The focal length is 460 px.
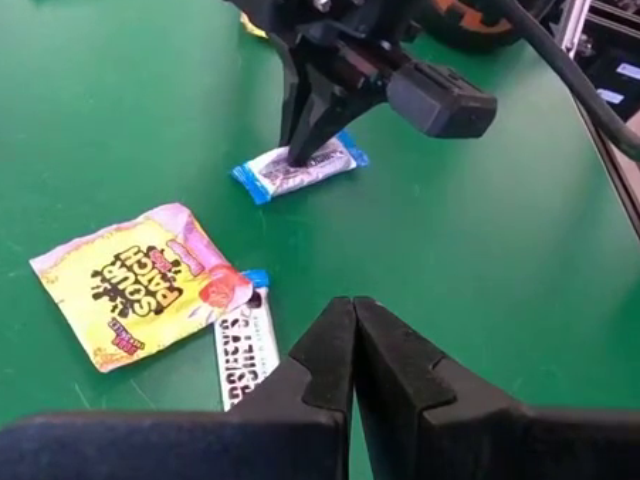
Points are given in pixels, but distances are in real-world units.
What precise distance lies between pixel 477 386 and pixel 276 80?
0.330 meters

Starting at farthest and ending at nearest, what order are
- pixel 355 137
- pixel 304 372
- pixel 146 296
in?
pixel 355 137 > pixel 146 296 > pixel 304 372

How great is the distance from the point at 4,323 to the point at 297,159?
177mm

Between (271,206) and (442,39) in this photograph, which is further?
(442,39)

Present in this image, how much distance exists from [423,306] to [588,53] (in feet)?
1.855

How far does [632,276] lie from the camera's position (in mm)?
345

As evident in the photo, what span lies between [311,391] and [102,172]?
0.786 ft

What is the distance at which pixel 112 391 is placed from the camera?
0.196 m

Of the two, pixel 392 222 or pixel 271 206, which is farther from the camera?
pixel 392 222

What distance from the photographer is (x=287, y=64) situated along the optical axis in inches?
10.42

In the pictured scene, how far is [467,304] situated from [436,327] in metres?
0.031

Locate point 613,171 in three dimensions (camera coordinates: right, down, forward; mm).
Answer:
(274, -64, 429)

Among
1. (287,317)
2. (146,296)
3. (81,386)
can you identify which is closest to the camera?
(81,386)

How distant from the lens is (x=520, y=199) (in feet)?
1.178

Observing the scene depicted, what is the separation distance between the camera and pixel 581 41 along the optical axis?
0.627m

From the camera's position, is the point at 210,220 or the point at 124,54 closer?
the point at 210,220

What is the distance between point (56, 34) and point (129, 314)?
0.230m

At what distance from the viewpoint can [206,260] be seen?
0.236 metres

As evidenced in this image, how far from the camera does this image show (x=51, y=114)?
0.274 m

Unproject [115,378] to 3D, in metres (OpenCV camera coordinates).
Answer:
(-0.089, 0.060, 0.199)

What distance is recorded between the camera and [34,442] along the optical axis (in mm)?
35

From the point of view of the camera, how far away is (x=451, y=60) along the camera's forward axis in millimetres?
458

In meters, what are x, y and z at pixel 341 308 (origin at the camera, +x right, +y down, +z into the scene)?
(0.004, 0.015, 0.098)
